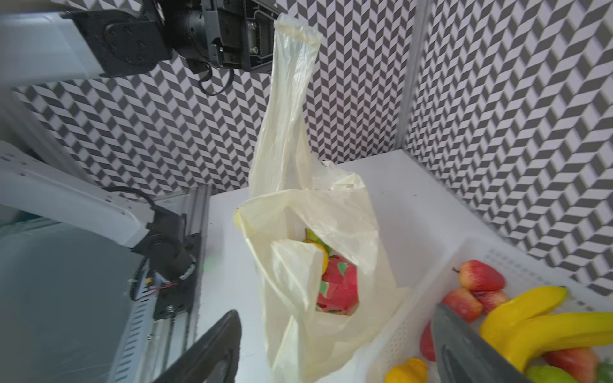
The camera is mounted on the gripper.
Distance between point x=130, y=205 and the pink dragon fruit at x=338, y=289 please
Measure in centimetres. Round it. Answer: 38 centimetres.
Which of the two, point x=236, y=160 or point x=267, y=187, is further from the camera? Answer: Point x=236, y=160.
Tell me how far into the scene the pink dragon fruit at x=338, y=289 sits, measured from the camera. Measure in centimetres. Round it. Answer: 36 centimetres.
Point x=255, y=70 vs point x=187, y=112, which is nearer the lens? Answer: Point x=255, y=70.
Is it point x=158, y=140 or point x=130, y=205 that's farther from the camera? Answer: Point x=158, y=140.
